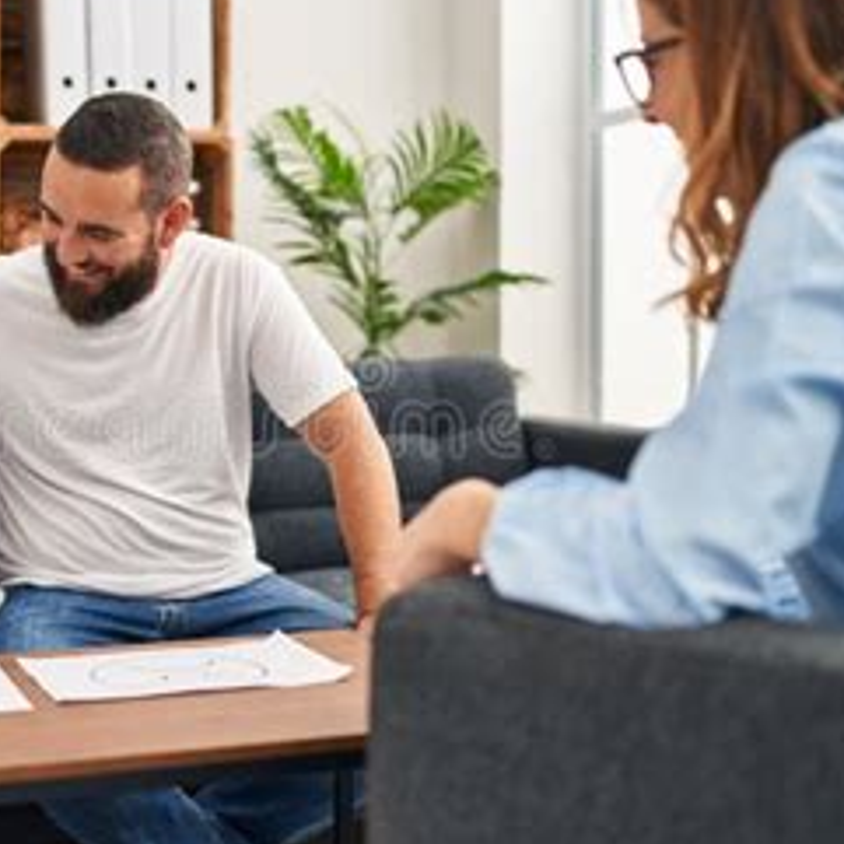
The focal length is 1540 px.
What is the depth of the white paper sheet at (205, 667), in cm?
139.8
